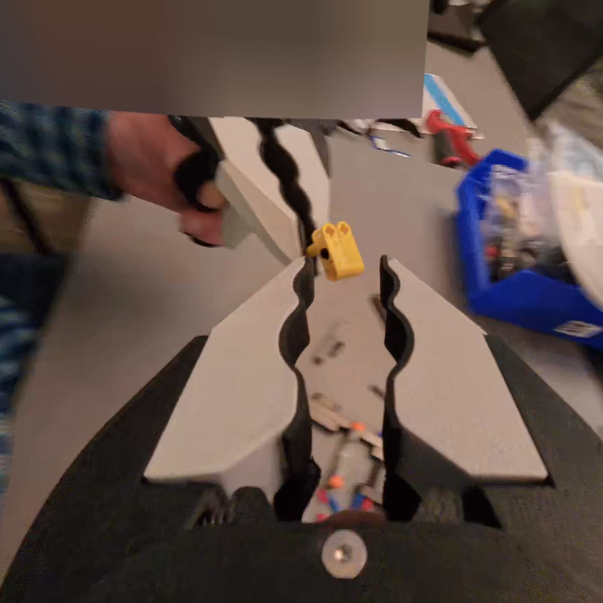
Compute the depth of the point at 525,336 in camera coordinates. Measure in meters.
The camera is 0.431 m from the point at 525,336.
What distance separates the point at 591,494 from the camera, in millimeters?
Maybe 55 mm.
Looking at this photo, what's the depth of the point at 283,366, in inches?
It's 3.3 in away.
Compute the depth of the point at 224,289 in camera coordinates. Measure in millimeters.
I'd estimate 378 mm.
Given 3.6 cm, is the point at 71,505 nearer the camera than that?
no
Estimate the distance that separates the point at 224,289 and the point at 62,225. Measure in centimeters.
About 102.2 cm, straight-line.
